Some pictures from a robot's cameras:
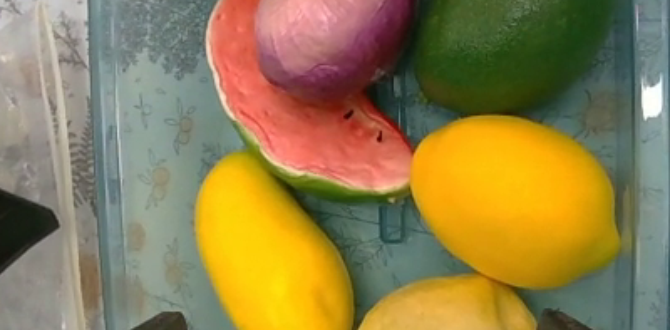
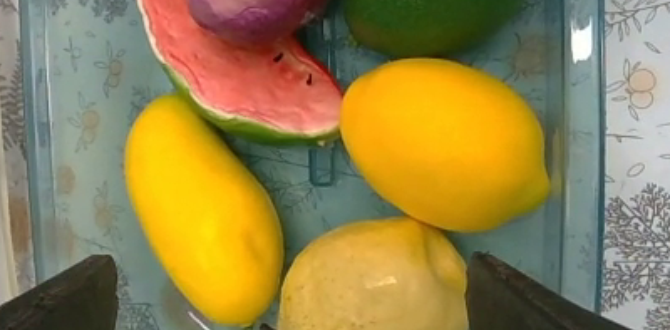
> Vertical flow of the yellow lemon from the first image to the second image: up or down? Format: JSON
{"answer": "up"}
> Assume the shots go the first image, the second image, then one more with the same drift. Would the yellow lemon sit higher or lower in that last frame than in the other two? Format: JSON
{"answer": "higher"}
